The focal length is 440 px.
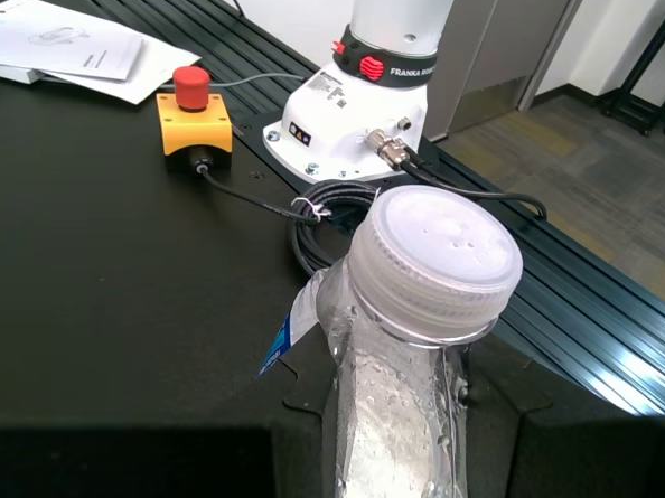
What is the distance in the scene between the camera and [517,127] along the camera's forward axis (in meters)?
2.781

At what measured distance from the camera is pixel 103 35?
647 millimetres

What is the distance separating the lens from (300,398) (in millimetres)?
61

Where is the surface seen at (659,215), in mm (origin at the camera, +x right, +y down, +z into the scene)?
(1800, -185, 2310)

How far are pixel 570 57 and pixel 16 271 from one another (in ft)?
11.660

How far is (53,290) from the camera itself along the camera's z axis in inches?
13.97

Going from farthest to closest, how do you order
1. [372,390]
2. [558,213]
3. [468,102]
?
[468,102]
[558,213]
[372,390]

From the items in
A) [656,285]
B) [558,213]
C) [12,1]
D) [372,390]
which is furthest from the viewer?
[558,213]

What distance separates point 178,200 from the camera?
45.6 cm

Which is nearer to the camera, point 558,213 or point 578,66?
point 558,213

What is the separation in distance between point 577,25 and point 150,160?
3186mm

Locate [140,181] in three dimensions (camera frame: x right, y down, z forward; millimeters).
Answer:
(-203, -71, 467)

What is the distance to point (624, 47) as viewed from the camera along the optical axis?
291.6 centimetres

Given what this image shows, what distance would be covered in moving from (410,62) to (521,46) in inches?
93.73

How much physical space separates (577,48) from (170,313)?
3.523 metres

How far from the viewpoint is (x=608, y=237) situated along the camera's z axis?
2.056 meters

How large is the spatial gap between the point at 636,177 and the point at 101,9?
2896 mm

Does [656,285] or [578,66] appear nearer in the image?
[656,285]

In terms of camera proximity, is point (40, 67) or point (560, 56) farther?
point (560, 56)

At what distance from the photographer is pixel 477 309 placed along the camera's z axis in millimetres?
77

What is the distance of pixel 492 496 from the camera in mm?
68

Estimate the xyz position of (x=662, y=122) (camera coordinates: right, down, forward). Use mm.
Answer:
(2472, -950, 3147)

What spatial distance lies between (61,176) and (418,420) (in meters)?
0.483
